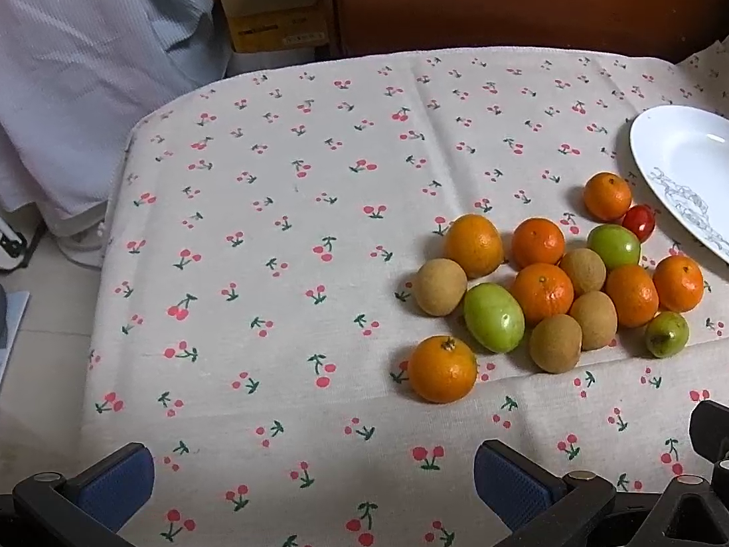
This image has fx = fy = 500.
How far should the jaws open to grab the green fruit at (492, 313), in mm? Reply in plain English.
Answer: Roughly 35 millimeters.
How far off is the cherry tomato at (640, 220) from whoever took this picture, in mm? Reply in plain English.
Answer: Around 247 millimeters.
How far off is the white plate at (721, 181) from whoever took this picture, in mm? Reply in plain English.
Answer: Its depth is about 273 millimeters.
